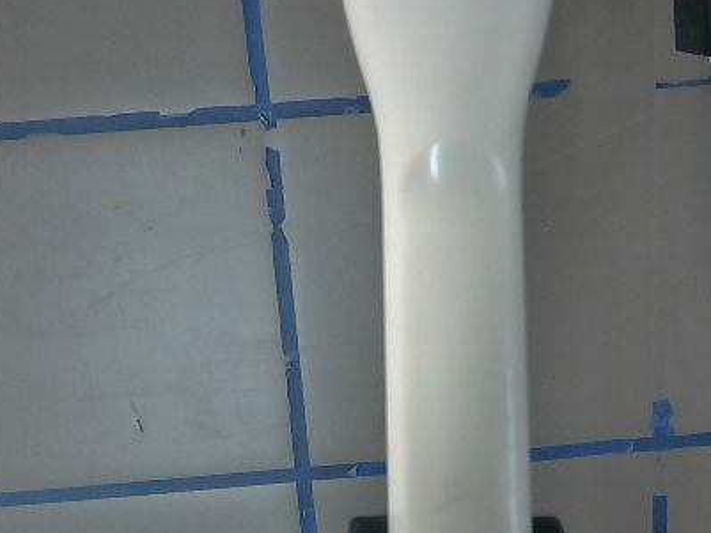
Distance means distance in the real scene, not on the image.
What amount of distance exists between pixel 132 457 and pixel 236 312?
0.12 m

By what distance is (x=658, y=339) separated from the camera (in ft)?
1.73

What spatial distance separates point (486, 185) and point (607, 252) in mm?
407

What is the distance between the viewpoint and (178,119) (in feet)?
1.64

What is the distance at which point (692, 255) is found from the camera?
0.51 m

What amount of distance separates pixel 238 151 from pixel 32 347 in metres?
0.18

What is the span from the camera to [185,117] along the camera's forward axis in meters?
0.50

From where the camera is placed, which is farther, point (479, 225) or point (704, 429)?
point (704, 429)

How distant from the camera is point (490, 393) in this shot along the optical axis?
130 millimetres

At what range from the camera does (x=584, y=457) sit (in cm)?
54.5

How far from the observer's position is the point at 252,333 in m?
0.53

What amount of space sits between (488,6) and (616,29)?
0.40 m

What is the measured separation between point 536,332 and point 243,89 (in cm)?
23.7

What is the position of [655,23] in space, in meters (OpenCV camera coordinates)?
(0.179, -0.145, 0.485)

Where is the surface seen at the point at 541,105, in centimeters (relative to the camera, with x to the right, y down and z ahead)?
(11.3, -9.8, 49.6)

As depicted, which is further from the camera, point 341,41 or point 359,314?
point 359,314

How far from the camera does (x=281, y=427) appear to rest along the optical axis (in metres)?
0.54

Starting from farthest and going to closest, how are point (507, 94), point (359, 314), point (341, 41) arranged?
point (359, 314) > point (341, 41) > point (507, 94)

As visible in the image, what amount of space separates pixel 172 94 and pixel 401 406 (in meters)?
0.40

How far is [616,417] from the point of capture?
538 mm

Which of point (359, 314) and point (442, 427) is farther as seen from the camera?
point (359, 314)

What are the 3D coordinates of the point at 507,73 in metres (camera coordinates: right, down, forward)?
(0.024, -0.030, 0.129)

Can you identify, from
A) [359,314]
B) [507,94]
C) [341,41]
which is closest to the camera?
[507,94]
